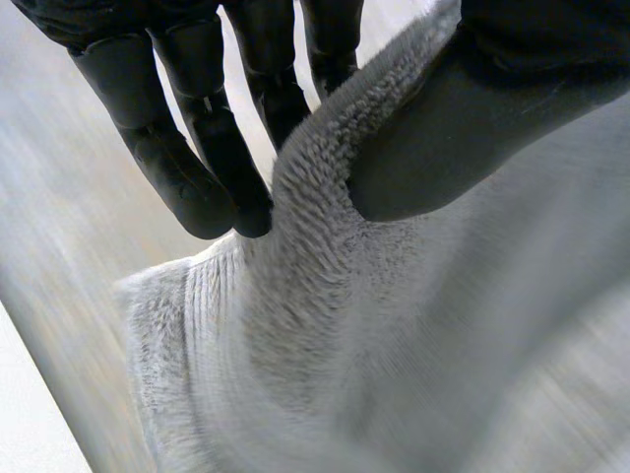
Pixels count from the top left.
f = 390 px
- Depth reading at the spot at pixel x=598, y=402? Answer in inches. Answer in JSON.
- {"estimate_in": 21}
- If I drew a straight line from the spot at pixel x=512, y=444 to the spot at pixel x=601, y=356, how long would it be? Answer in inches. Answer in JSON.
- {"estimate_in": 7}
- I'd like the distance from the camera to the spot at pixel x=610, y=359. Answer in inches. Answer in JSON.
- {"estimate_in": 22}
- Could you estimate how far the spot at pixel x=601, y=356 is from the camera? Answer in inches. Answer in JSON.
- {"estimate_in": 22}
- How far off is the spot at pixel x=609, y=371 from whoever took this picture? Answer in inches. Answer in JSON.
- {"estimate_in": 22}
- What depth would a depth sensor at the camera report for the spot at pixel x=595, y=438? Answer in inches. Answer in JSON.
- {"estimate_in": 21}
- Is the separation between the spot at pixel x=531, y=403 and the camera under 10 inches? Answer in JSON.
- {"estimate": false}
